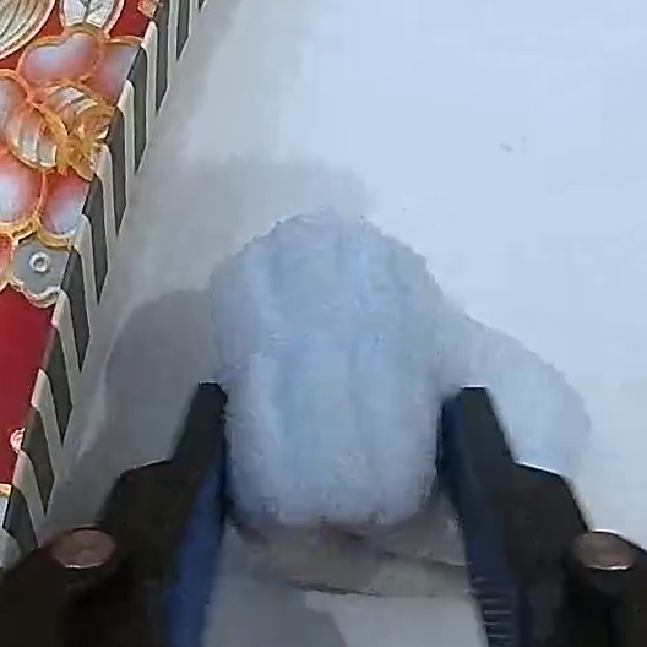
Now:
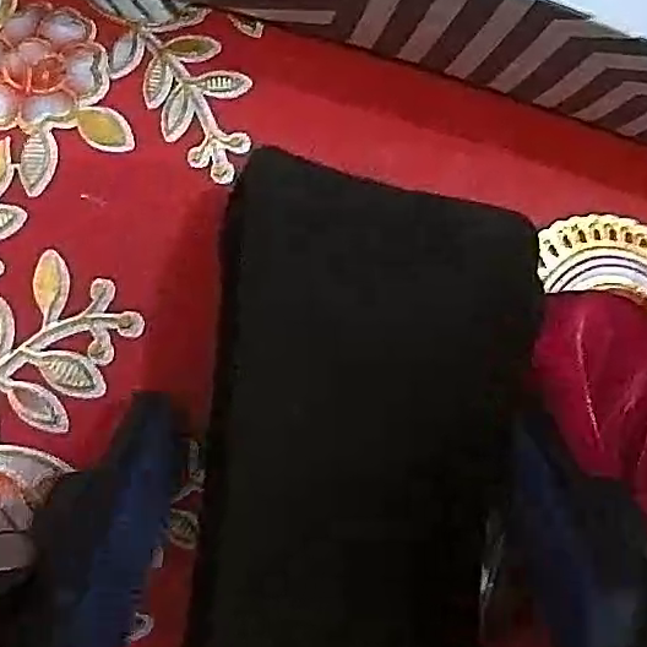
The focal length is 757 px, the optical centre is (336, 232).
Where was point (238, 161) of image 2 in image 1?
out of view
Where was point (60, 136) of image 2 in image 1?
out of view
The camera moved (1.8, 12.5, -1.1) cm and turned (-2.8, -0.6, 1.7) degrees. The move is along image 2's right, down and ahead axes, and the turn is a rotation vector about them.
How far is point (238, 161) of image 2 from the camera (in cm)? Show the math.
Same point in image 1: out of view, so can't triangulate
Depth by eye ~ 14.2 cm
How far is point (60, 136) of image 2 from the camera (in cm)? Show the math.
Same point in image 1: out of view, so can't triangulate
Depth by eye ~ 13.6 cm
